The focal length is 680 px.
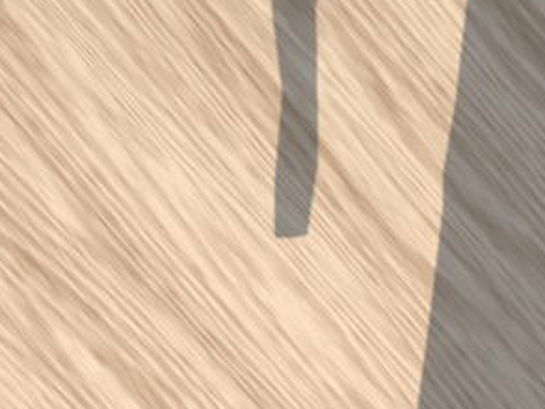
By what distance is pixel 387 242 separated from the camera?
0.659 ft

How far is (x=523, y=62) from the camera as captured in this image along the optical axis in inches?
7.73

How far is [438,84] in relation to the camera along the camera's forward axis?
7.78 inches

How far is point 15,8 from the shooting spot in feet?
0.66

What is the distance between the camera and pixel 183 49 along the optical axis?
0.654 feet

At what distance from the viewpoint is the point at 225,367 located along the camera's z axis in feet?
0.67

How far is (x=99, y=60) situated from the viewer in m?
0.20

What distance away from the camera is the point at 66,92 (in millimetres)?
201

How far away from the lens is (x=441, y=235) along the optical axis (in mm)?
200
